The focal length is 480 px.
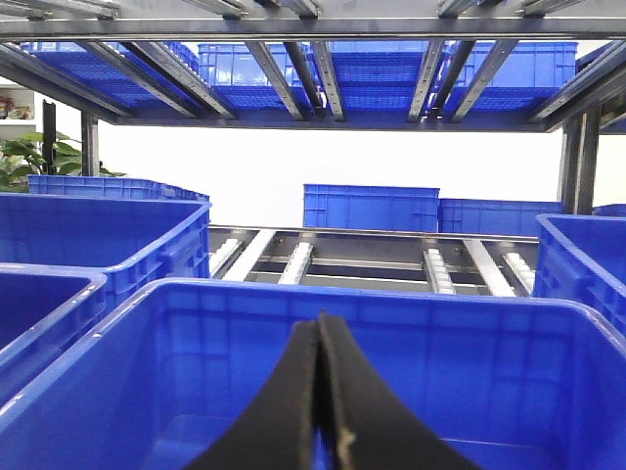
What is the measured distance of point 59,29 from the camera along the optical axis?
128.8 centimetres

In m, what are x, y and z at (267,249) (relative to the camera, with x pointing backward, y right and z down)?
(-1.128, -0.099, 0.059)

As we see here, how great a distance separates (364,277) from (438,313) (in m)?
0.704

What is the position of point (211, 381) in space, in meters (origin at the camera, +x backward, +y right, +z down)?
(-0.522, -0.106, 0.170)

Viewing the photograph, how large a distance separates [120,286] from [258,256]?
0.502 metres

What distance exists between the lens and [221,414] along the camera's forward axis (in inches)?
20.94

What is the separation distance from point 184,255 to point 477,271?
0.649 meters

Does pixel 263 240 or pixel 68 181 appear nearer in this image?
pixel 263 240

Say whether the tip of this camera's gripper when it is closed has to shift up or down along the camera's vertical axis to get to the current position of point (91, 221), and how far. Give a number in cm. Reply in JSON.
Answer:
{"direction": "up", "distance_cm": 3.6}

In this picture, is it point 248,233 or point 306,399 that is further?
point 248,233

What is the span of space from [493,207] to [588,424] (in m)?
1.584

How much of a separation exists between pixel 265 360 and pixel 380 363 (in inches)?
4.71

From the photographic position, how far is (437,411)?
496 millimetres

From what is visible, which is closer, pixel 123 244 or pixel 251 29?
pixel 123 244

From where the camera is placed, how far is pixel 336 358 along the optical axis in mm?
92

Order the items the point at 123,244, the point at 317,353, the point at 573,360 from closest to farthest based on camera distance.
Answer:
the point at 317,353, the point at 573,360, the point at 123,244

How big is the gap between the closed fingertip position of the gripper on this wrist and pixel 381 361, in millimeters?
393

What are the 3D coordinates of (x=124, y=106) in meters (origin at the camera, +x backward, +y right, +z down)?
(-2.223, -0.848, -0.539)

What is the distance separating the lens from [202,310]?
1.640ft

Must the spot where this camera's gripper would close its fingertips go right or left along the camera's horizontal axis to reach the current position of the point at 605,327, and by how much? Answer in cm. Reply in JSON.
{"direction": "right", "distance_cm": 24.9}

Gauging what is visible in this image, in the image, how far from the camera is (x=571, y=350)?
45.4 cm

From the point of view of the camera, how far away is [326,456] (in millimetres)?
101

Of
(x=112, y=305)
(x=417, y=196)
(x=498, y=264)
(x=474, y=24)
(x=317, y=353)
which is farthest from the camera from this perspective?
(x=417, y=196)

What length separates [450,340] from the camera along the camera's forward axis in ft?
1.553

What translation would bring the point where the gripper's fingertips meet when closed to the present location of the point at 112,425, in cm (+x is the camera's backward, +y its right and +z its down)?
(-29.7, -17.1, 13.9)

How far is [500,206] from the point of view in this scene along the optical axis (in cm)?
190.9

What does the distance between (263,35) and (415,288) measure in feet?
2.465
